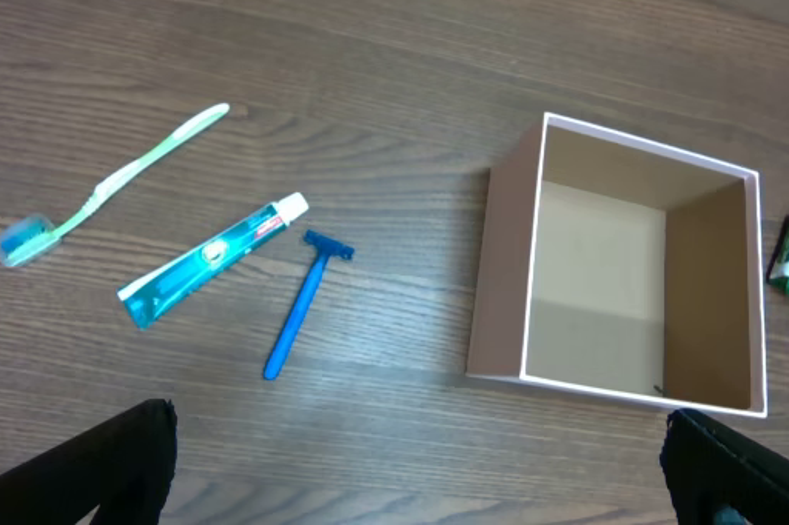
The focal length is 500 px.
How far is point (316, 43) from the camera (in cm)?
43.9
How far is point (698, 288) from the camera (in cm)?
42.4
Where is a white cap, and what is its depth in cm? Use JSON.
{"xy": [292, 207], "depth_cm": 38.0}
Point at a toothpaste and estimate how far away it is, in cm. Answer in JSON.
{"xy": [151, 294], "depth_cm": 35.2}
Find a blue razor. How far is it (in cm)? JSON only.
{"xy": [330, 247], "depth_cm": 38.8}
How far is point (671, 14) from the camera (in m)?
0.549
